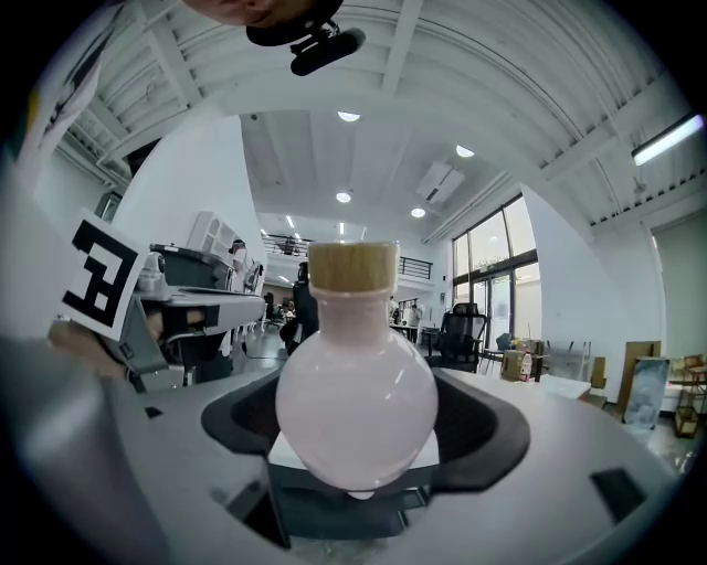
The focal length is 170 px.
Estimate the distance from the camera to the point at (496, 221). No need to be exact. 402 cm
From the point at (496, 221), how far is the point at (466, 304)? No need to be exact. 425 cm
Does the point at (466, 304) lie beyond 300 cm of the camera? no
